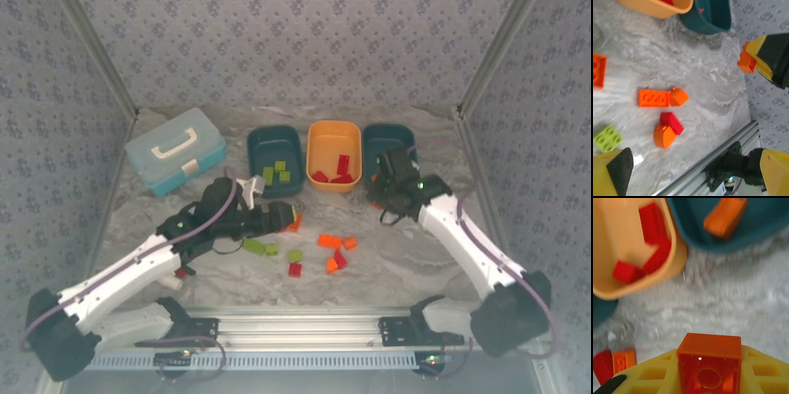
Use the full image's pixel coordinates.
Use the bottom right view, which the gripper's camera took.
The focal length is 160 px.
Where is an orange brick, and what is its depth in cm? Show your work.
Pixel: (710, 365)
Endpoints: (678, 363), (741, 363)
Apparent size = 741 - 678 = 63 px
Actual size ≈ 2.9 cm
Depth = focal length * actual size / apparent size = 160 * 2.9 / 63 = 7.4 cm
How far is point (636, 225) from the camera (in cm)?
29.2
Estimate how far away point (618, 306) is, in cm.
30.6
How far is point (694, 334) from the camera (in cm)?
8.9
